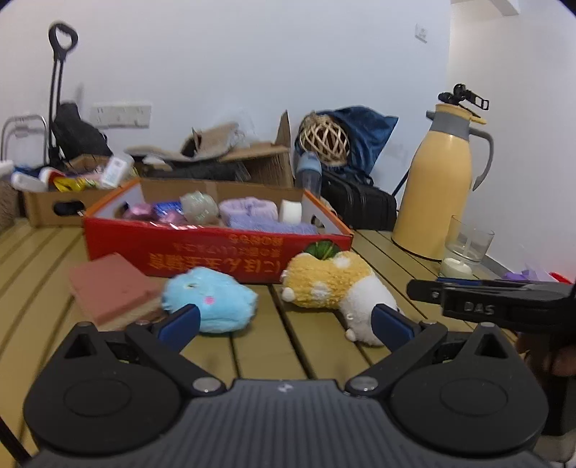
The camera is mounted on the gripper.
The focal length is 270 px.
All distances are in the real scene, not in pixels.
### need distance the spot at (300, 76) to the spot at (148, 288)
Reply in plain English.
The spot at (300, 76) and the spot at (148, 288) are 39.5in apart.

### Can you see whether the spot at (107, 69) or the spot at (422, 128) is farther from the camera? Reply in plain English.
Of the spot at (107, 69) and the spot at (422, 128), the more remote from the camera is the spot at (422, 128).

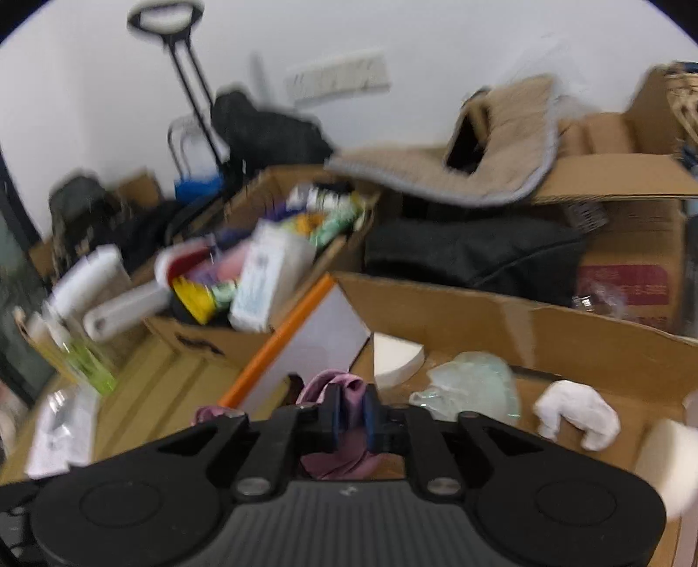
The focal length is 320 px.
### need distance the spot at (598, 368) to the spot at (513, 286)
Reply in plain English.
The spot at (598, 368) and the spot at (513, 286) are 3.5in apart.

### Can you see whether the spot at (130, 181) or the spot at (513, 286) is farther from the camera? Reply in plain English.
Of the spot at (130, 181) and the spot at (513, 286), the more remote from the camera is the spot at (130, 181).

